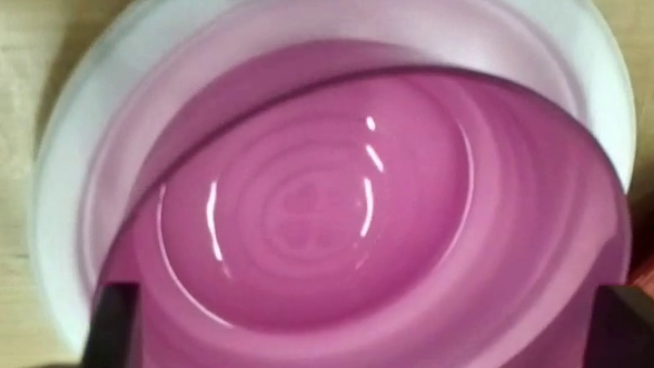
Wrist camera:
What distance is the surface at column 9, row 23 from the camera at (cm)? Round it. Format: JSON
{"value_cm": 18}
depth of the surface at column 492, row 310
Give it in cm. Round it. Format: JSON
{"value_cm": 22}
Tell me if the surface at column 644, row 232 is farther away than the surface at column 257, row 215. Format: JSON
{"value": true}
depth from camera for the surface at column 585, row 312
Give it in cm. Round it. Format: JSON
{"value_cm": 21}
